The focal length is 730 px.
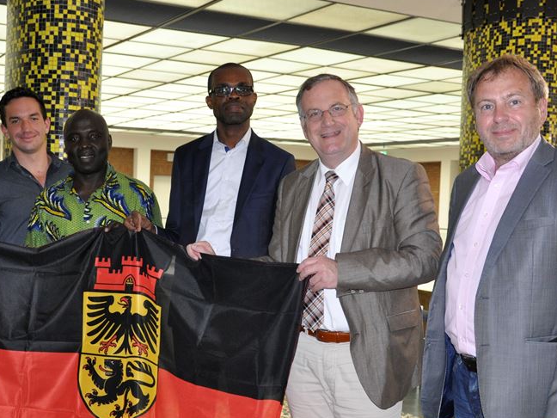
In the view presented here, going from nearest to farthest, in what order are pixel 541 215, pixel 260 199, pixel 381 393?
pixel 541 215
pixel 381 393
pixel 260 199

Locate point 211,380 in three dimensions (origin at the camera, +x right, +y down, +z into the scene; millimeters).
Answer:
(-237, 603, 2532)

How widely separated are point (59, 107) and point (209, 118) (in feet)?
39.1

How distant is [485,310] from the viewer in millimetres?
2100

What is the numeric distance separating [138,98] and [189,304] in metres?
10.8

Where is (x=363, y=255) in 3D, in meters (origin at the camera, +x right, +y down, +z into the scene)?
(0.27, 0.15, 2.37)

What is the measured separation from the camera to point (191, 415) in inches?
100

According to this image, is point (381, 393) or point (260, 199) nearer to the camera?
point (381, 393)

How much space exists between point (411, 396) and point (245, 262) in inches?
117

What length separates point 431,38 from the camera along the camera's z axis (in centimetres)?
833

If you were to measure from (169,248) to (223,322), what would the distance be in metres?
0.35

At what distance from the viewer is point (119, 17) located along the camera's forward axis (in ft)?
24.4

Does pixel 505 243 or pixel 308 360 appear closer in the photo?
pixel 505 243

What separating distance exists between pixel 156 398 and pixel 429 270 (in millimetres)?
1084

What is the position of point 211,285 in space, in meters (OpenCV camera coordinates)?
(-0.24, 0.28, 2.60)

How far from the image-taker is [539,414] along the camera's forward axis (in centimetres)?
207

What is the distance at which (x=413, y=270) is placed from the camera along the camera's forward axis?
2393 millimetres

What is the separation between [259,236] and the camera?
296cm

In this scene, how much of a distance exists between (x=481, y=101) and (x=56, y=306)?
5.52ft

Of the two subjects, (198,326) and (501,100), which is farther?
(198,326)

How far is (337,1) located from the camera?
6.70m

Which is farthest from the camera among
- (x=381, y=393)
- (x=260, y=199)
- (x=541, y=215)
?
(x=260, y=199)

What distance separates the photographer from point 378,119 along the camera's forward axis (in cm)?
1500
